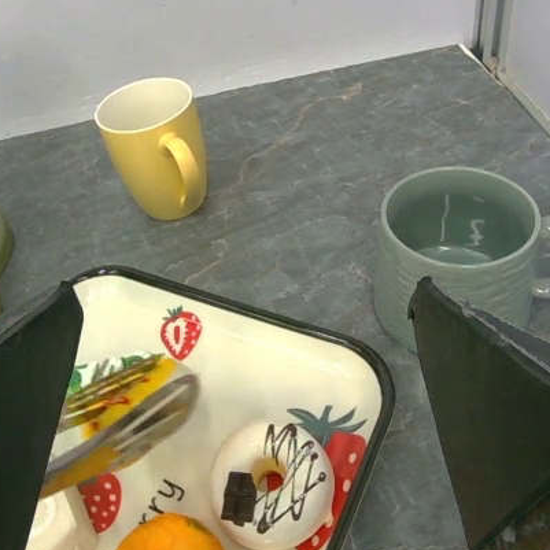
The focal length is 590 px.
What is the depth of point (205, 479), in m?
0.342
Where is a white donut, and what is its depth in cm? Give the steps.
Pixel: (268, 447)
Opposite edges: (211, 486), (333, 486)
Size in the image = 333 - 211 = 122 px
Actual size ≈ 6.3 cm
Distance from the camera = focal length * actual size / size in the image = 590 * 6.3 / 122 = 30.5 cm
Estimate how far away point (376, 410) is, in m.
0.348
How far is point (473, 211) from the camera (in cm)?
37.7
